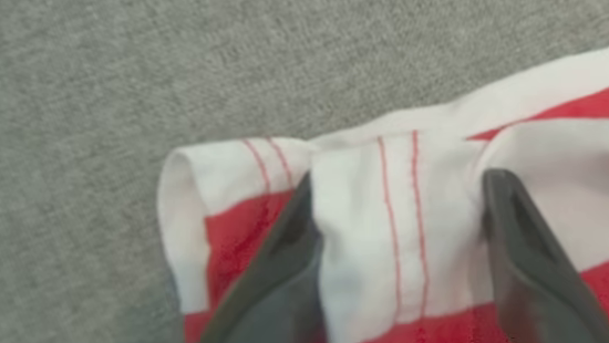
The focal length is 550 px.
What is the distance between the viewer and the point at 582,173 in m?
0.103

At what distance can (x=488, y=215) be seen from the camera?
93 millimetres

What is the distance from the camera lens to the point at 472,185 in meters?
0.097

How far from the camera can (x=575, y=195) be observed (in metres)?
0.104

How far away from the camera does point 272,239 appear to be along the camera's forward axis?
87 mm

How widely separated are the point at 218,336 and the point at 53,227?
1.58 inches

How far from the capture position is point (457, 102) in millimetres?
105

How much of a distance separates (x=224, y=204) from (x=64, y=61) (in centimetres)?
3.9

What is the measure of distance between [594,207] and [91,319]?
95 millimetres

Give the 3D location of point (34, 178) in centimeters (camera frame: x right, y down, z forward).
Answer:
(-4.5, 0.1, 9.9)

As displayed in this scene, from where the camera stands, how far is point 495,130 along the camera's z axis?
0.106 meters

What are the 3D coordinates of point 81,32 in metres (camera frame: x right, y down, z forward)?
(-0.040, -0.025, 0.105)

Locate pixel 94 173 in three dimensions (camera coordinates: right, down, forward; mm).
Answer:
(-35, 0, 99)

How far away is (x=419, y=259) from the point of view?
0.092 m

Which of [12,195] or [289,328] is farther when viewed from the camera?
[12,195]

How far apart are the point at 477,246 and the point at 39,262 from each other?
0.243ft

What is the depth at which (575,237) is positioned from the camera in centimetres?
10.1

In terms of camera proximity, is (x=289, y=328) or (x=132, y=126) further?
(x=132, y=126)

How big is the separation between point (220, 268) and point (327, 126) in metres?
0.032

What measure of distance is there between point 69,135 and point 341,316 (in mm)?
56

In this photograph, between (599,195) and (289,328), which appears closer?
(289,328)
